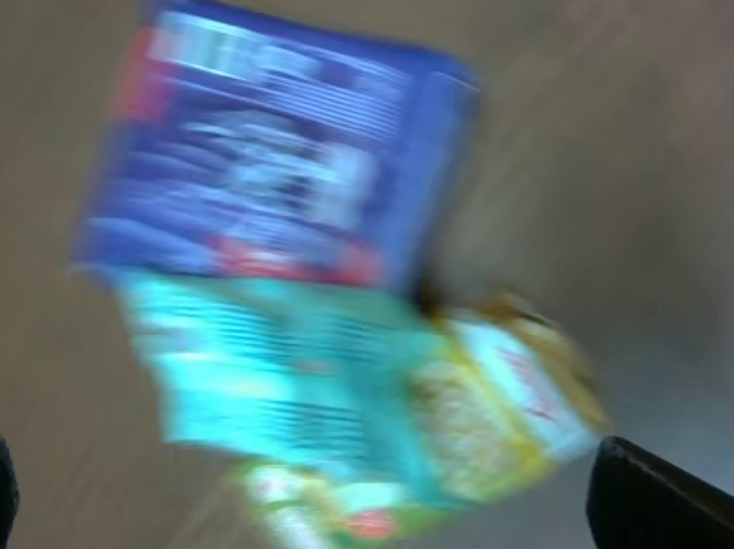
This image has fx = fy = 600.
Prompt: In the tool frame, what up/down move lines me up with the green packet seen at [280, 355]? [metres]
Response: Move 0.048 m down.

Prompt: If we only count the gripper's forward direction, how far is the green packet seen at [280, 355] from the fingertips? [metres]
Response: That'd be 0.102 m.

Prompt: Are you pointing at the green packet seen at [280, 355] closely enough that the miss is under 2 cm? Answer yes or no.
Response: no

